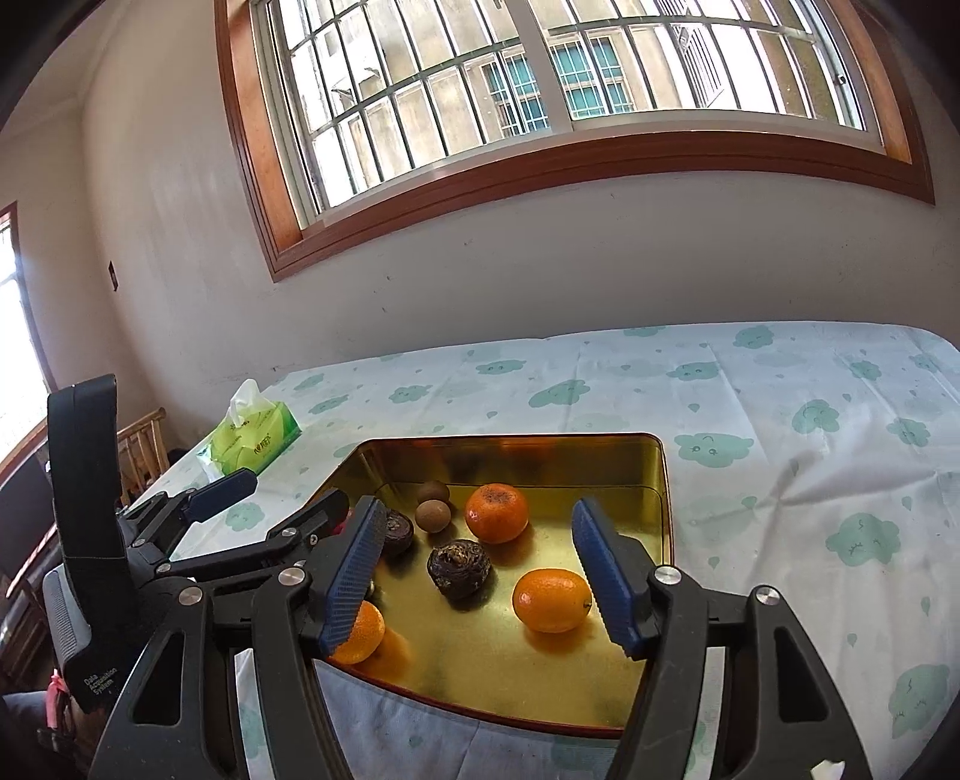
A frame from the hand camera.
Compute the depth of the gold metal tray in camera coordinates.
16.9 cm.
Check whether the width of the large orange seen at (495, 513) is under 2 cm. Answer yes or no.
No
Which has the larger depth value, the large orange seen at (495, 513) or the tangerine seen at (368, 629)?
My answer is the large orange.
How much distance lies between the large orange seen at (495, 513) and the tangerine seen at (368, 629), point to point?
Estimated: 10.5 cm.
